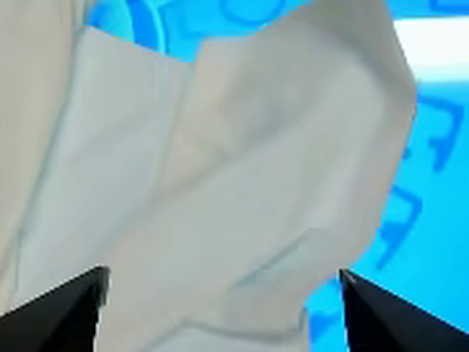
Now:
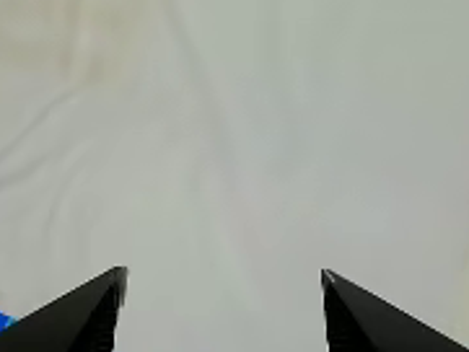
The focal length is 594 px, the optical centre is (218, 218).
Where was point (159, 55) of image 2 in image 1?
out of view
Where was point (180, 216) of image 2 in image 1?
out of view
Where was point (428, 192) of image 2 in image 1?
out of view
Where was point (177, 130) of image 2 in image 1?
out of view
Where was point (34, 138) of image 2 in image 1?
out of view
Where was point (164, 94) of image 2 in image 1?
out of view
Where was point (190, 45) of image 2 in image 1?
out of view
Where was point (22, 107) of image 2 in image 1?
out of view
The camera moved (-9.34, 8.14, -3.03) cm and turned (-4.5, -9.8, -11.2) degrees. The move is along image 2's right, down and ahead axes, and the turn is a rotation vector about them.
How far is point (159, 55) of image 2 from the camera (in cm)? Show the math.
In image 1: out of view, so can't triangulate
Depth ≈ 47.4 cm
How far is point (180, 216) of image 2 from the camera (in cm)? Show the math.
In image 1: out of view, so can't triangulate
Depth ≈ 47.0 cm
